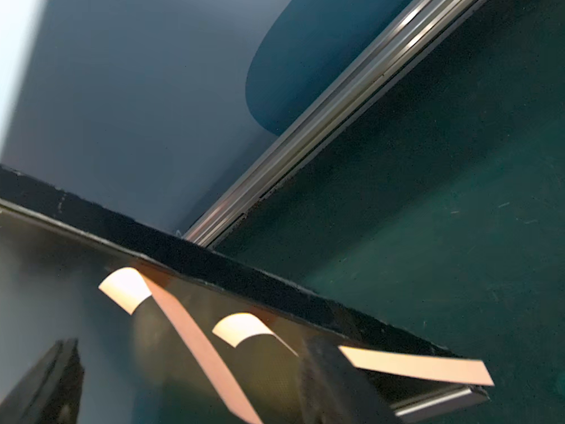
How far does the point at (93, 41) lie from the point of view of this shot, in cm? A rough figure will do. 36 cm
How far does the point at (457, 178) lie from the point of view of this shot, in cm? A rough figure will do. 46 cm
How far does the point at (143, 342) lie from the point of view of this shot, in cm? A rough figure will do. 18 cm
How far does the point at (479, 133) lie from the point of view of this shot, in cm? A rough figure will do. 45 cm
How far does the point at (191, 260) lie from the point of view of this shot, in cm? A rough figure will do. 15 cm
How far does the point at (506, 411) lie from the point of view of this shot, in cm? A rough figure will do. 42 cm
